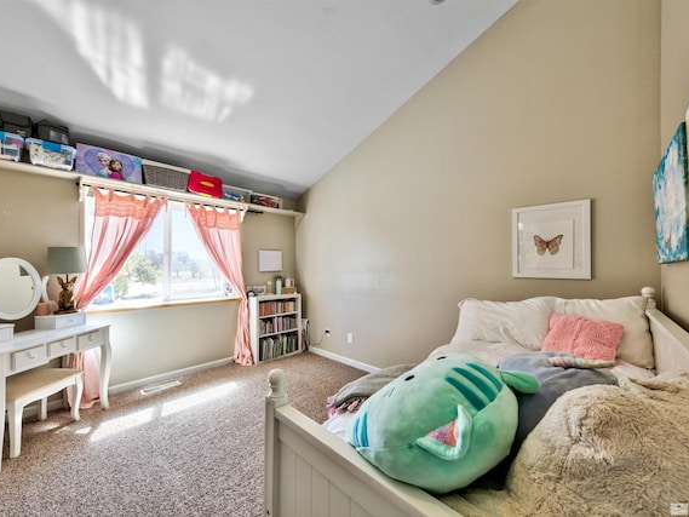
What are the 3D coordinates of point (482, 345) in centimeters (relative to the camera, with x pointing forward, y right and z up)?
(199, 96, -61)

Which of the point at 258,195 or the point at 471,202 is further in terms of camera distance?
the point at 258,195

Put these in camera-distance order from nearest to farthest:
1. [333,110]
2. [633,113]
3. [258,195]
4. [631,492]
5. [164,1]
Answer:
[631,492] < [164,1] < [633,113] < [333,110] < [258,195]

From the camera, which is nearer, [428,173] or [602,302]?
[602,302]

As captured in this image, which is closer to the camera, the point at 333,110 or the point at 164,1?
the point at 164,1

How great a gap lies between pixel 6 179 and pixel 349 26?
2899 millimetres

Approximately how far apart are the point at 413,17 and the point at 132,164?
2.76 meters

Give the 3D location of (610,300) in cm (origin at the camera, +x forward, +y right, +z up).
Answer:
(183, 167, -27)

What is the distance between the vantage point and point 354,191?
341cm

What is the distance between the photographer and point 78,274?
7.44ft

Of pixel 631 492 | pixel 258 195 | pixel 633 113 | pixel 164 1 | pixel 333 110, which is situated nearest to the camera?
pixel 631 492

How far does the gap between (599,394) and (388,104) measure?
2978 mm

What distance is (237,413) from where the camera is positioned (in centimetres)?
223

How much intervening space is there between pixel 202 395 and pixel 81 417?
34.3 inches

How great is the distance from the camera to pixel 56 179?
2257 millimetres

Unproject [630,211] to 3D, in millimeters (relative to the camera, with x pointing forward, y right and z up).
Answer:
(1912, 1875, 312)

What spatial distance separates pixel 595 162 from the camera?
6.61ft

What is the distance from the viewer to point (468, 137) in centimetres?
255

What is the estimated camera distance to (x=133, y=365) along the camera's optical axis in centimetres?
261

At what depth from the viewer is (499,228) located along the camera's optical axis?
239 centimetres

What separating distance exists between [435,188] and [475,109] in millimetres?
732

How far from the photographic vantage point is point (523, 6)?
2.27 metres

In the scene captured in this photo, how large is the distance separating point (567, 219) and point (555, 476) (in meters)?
2.13
